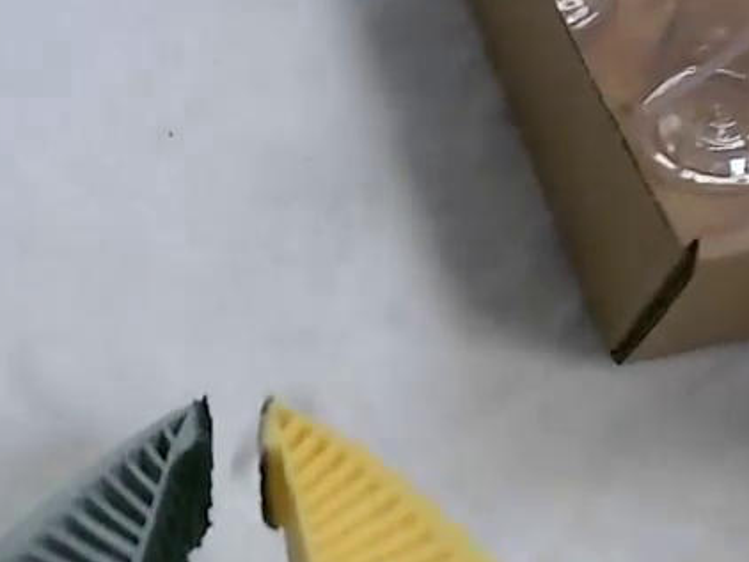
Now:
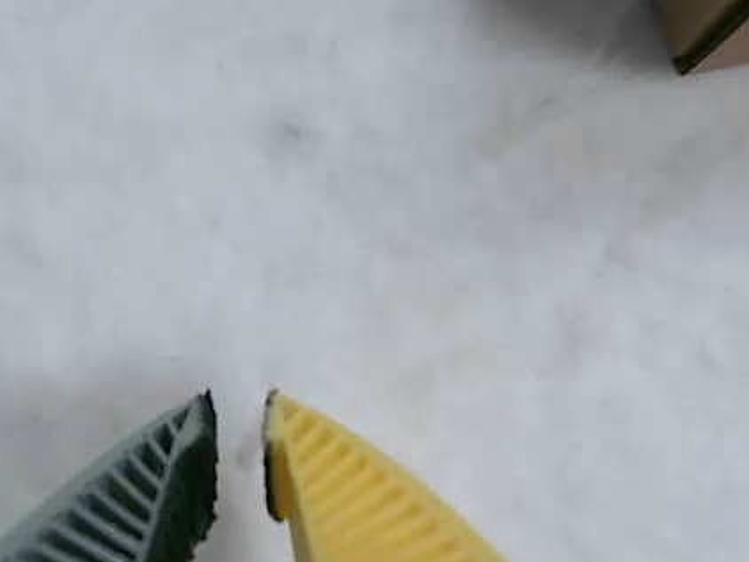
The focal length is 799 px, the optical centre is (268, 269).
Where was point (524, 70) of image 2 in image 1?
[491, 355]
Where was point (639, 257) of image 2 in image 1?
[600, 514]
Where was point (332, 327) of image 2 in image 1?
out of view
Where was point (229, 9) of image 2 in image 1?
[254, 307]
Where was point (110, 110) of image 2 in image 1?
[158, 388]
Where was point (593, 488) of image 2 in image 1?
out of view
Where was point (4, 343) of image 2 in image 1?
out of view
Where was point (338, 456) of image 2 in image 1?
moved
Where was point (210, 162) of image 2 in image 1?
[238, 430]
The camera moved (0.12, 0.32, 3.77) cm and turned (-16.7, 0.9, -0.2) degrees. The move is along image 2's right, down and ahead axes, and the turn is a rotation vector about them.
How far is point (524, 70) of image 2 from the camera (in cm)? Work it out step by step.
In image 1: (491, 355)
Lens distortion: small
Corrected for the turn = (491, 355) rotated by (16.7, -0.9, 0.2) degrees = (480, 121)
Parallax in y = 121 - 70 = 51 px
Pixels from centre = 121 - 269 = -148 px
Depth = (focal length * move down - pixels from centre * move ahead) / parallax = (799 * 0.32 - (-148) * 3.77) / 51 = (255.68 - (-557.96)) / 51 = 813.64 / 51 = 16.0 cm
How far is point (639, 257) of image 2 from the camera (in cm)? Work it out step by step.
In image 1: (600, 514)
Lens distortion: small
Corrected for the turn = (600, 514) rotated by (16.7, -0.9, 0.2) degrees = (571, 274)
Parallax in x = 571 - 639 = -68 px
Pixels from centre = 571 - 268 = 303 px
Depth = (focal length * move right - pixels from centre * move ahead) / parallax = (799 * 0.12 - 303 * 3.77) / (-68) = (95.88 - 1142.31) / (-68) = -1046.43 / (-68) = 15.4 cm
